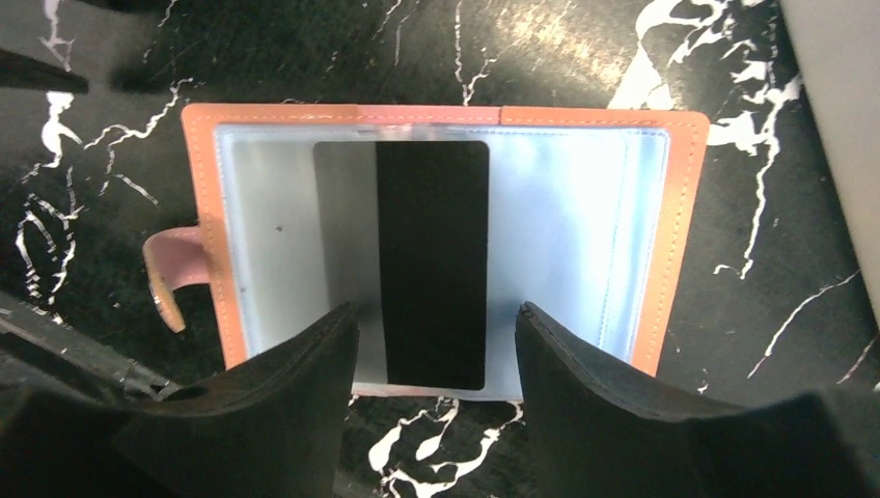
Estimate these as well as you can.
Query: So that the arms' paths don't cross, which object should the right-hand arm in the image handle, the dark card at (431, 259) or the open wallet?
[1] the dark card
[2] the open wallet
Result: [2]
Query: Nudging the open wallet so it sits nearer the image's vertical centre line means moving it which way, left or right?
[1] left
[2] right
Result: [1]
